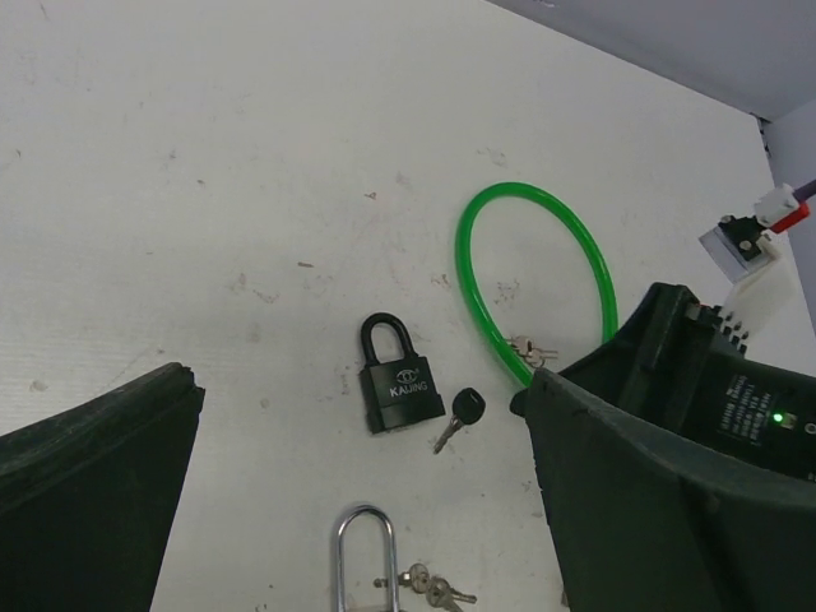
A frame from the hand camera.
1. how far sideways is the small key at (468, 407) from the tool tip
right: 78 mm
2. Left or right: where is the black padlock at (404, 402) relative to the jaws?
right
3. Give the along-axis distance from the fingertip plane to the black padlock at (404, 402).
122 mm
